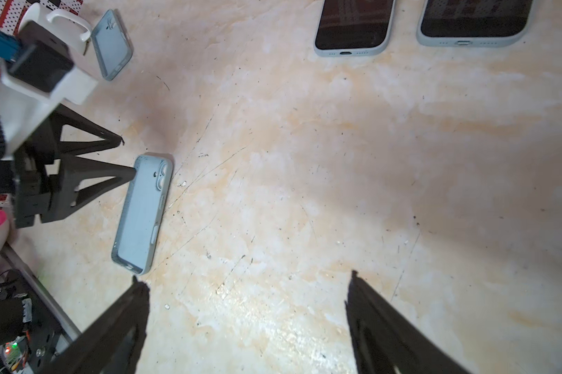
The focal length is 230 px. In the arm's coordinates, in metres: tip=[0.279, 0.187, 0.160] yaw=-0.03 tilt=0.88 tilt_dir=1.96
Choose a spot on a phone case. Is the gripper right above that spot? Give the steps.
Phone case: at (133, 250)
Going straight down, the gripper lands at: (314, 269)
Gap right in the picture ≈ -0.249 m
Gap up in the picture ≈ 0.016 m
Picture right, in the arm's axes = (cos(yaw), sin(yaw)) = (cos(-0.03), sin(-0.03)) = (1.000, -0.030)
Picture up, in the arm's axes = (-sin(yaw), cos(yaw)) = (0.030, 1.000)
Move = gap right × picture right + gap up × picture up = -0.249 × (1.000, -0.030) + 0.016 × (0.030, 1.000) = (-0.249, 0.023) m
Target = tip + move = (0.279, 0.187) + (-0.249, 0.023) = (0.030, 0.210) m
Distance to move = √((-0.249)² + 0.023²) = 0.250 m
Lined up (within 0.02 m)? 0.250 ≥ 0.02, so no
